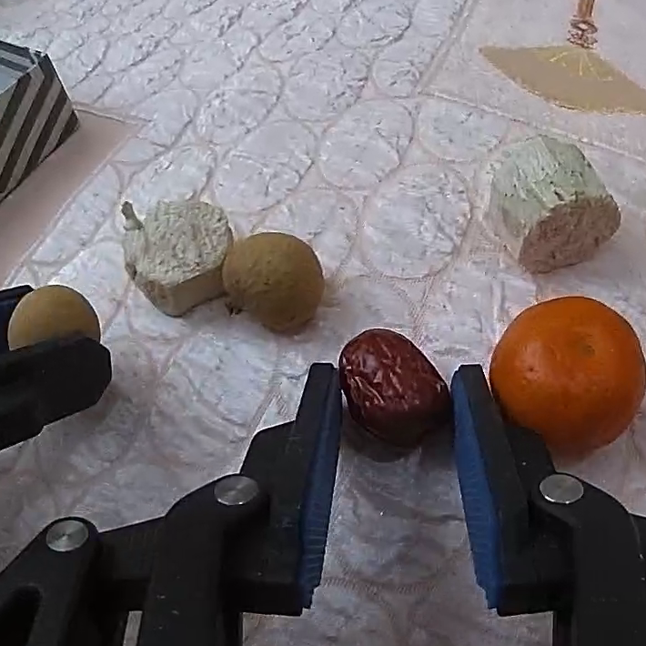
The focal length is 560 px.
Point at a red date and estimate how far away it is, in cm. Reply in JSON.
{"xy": [398, 398], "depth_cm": 11.2}
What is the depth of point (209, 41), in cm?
23.5
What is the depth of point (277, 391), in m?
0.132
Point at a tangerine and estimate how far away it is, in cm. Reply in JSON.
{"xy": [570, 373], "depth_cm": 10.3}
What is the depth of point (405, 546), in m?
0.107
